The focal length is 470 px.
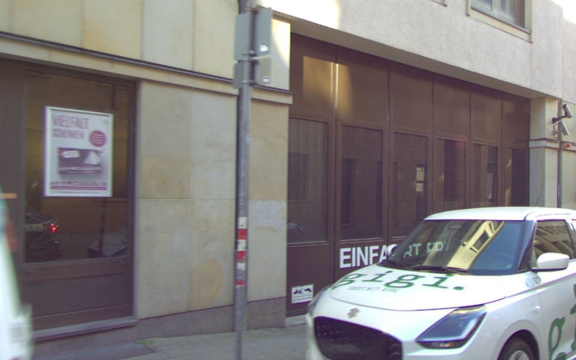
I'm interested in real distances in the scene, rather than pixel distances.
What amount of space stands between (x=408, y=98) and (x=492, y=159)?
2.92 meters

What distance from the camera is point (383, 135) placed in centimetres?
809

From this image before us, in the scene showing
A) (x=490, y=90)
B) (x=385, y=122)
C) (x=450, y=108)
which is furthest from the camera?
(x=490, y=90)

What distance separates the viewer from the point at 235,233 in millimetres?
6083

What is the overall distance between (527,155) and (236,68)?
29.4 feet

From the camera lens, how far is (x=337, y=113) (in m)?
7.63

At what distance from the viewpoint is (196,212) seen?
19.0 feet

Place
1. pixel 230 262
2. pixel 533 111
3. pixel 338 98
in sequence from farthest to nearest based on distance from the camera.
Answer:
pixel 533 111, pixel 338 98, pixel 230 262

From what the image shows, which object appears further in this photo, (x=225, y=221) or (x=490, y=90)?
(x=490, y=90)

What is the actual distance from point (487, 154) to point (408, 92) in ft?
8.88

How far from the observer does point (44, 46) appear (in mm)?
4840

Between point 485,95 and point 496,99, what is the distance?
392mm

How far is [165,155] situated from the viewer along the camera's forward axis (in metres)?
5.57

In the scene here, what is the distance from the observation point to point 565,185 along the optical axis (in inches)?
432

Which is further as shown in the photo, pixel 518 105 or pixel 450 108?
pixel 518 105

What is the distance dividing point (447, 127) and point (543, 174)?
3351 mm

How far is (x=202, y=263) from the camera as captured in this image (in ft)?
19.1

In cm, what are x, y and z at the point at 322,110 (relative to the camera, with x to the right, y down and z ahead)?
(55, -106, 746)

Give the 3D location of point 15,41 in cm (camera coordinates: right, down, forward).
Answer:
(-252, -124, 469)

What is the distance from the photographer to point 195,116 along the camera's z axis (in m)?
5.80

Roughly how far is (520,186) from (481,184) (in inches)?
73.8

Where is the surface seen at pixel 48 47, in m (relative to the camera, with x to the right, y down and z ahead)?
(-2.31, -1.24, 4.86)
